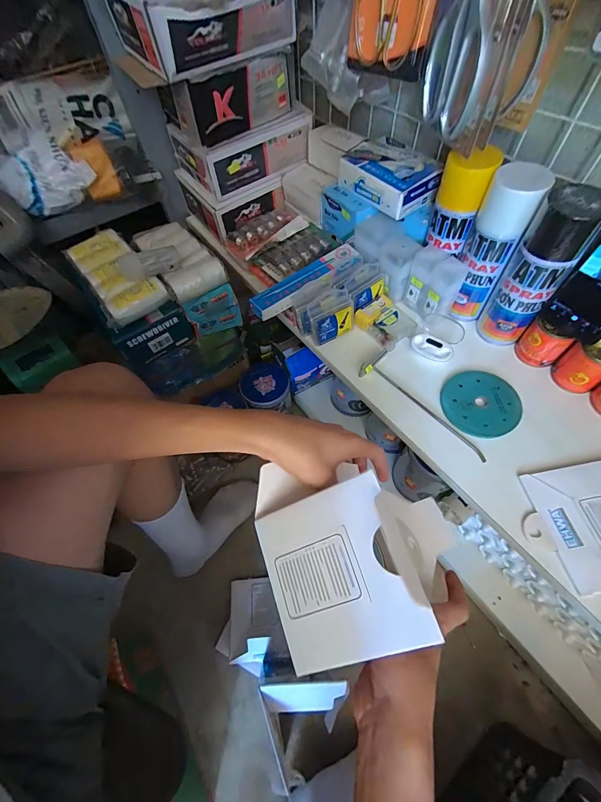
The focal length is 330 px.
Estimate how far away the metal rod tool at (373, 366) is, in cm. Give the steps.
Edges: (358, 372), (485, 459)
Actual size parallel to the image plane ≈ 21.6 cm
Size in pixels = sqrt((485 - 358)^2 + (459 - 372)^2) = 154 px
Depth = focal length * actual size / size in pixels = 330 * 21.6 / 154 = 46.3 cm
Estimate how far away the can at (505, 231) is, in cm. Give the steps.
Edges: (537, 164), (452, 316)
Actual size parallel to the image plane ≈ 24.1 cm
Size in pixels = sqrt((537 - 452)^2 + (316 - 164)^2) = 174 px
Depth = focal length * actual size / size in pixels = 330 * 24.1 / 174 = 45.7 cm
